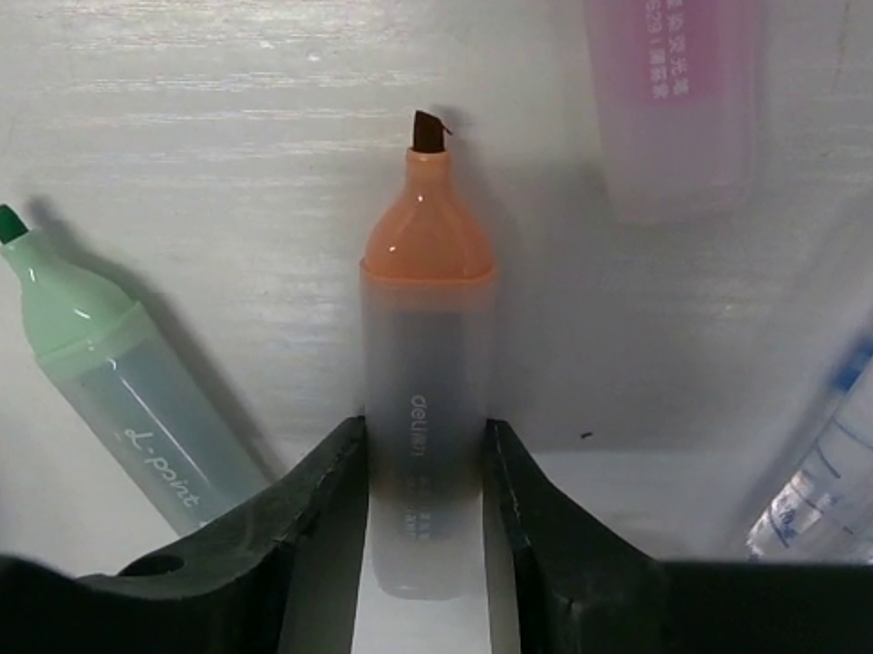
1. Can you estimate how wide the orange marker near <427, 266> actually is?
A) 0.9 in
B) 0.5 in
A
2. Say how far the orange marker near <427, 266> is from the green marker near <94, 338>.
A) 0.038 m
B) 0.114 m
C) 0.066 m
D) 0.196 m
C
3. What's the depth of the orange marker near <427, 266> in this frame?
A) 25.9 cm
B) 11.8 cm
B
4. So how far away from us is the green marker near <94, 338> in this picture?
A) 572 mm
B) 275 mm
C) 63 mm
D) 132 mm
D
